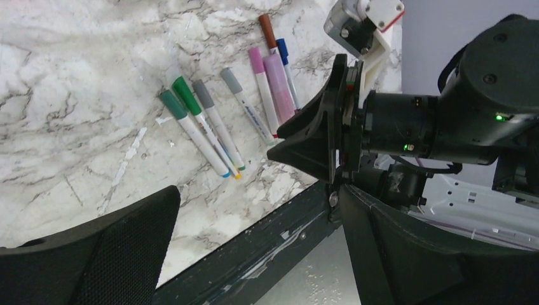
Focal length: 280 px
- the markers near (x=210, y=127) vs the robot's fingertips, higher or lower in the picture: Higher.
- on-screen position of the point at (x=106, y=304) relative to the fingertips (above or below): Below.
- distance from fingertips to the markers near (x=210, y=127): 18 cm.
